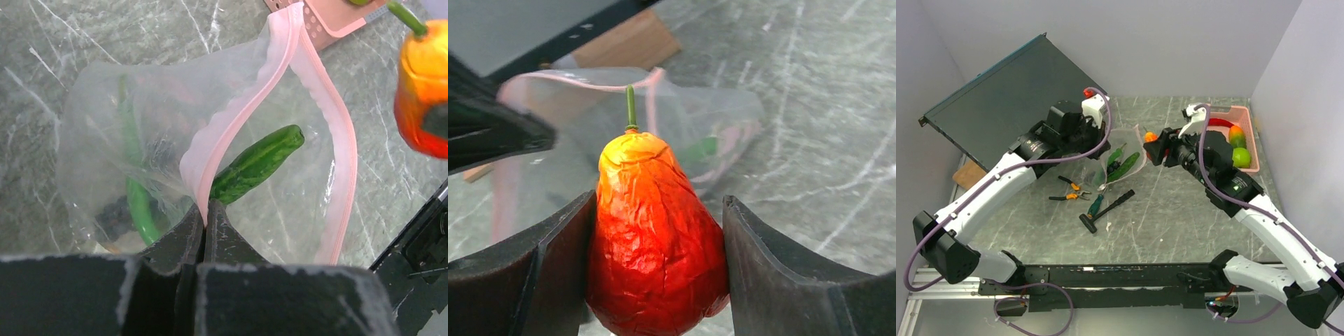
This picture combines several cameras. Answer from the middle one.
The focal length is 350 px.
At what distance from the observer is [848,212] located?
0.410 meters

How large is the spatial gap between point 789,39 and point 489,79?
426 mm

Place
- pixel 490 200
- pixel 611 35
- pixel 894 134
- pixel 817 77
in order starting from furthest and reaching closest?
pixel 611 35 > pixel 490 200 > pixel 817 77 > pixel 894 134

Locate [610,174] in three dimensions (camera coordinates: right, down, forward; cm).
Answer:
(-2.3, 0.2, 13.1)

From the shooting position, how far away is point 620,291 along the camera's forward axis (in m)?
0.113

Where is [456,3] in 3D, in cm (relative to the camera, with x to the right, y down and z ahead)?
(-22.0, -16.9, 35.0)

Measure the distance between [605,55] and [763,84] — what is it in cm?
29.2

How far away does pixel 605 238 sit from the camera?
12.1 cm

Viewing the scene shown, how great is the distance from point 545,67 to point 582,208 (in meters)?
0.289

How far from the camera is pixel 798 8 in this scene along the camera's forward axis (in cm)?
55.5

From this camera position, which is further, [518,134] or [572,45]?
[572,45]

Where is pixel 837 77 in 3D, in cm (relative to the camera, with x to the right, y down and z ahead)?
(23.2, -12.8, 48.5)

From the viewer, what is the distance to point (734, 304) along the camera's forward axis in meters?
0.116

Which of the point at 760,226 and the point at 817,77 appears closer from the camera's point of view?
the point at 760,226

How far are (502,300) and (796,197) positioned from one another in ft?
1.360

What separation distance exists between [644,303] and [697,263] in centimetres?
2.1

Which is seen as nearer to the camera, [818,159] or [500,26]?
[500,26]

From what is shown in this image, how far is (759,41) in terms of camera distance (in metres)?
0.551

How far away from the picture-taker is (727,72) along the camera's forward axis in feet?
1.789

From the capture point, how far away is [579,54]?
2.127ft

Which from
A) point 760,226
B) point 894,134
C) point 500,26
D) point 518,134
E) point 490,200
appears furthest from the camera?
point 490,200

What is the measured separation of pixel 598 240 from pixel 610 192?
1.7 centimetres

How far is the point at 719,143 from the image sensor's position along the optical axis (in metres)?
0.489
